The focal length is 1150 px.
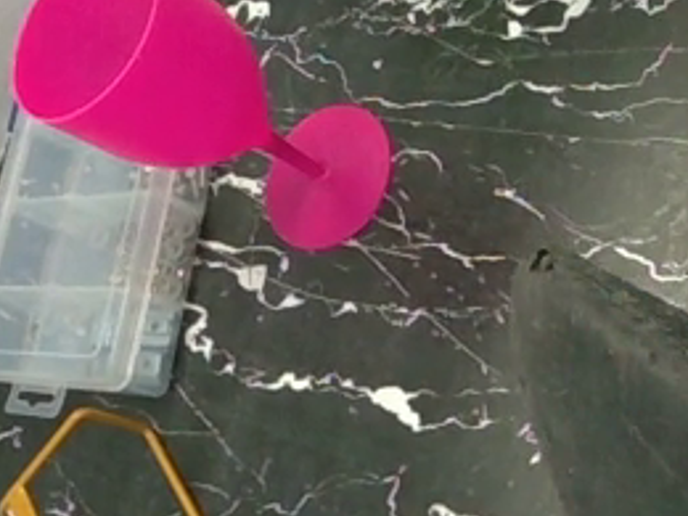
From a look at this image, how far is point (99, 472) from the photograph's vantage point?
59.4cm

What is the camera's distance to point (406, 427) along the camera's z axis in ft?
1.632

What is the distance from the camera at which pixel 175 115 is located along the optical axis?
44.2 centimetres

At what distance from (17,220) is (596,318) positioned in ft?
1.786

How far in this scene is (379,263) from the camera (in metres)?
0.531

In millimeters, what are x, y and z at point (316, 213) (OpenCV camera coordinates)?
(-15, -23, 560)

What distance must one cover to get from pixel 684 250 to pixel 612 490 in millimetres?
342

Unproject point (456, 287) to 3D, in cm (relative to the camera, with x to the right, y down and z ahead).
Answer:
(4.6, 1.1, 50.4)

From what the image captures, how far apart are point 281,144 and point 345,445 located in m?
0.138

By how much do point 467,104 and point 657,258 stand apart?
0.387 ft

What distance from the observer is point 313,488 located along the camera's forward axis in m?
0.514

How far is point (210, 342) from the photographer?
0.577 meters

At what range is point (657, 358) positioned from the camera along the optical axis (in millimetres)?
111

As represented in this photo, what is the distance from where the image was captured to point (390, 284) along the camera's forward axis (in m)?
0.525

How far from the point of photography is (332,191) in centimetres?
55.8

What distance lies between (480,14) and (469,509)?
223 mm

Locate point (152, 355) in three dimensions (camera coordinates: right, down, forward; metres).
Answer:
(-0.098, 0.049, 0.578)

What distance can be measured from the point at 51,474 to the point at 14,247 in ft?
0.407
